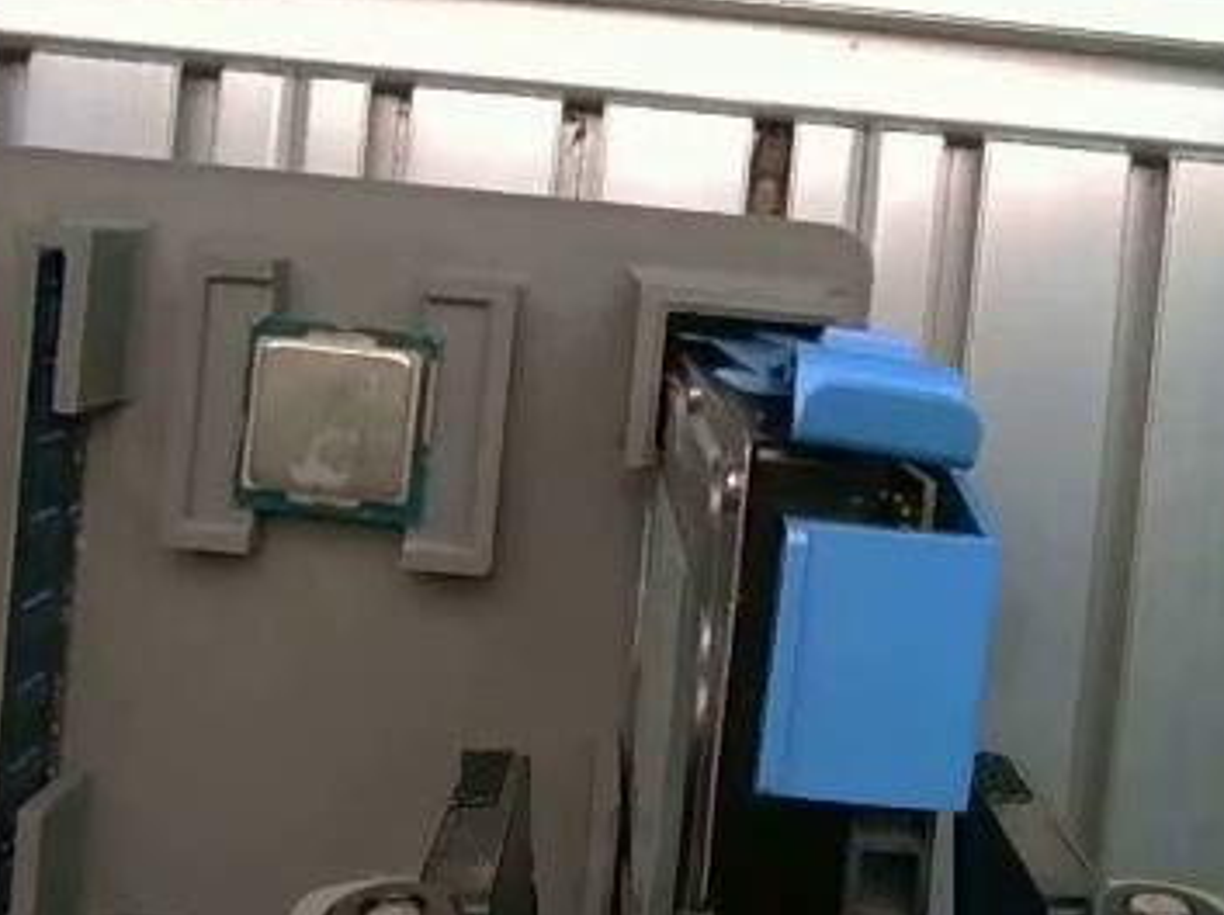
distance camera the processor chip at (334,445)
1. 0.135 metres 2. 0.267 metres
2. 0.267 metres

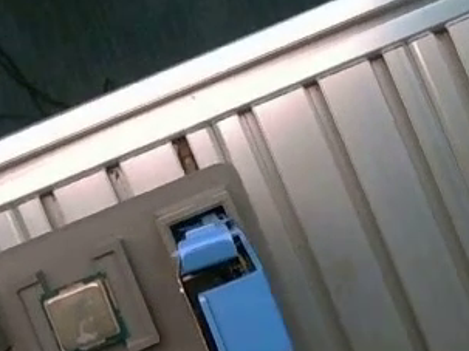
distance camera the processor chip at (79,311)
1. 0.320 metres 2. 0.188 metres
1. 0.320 metres

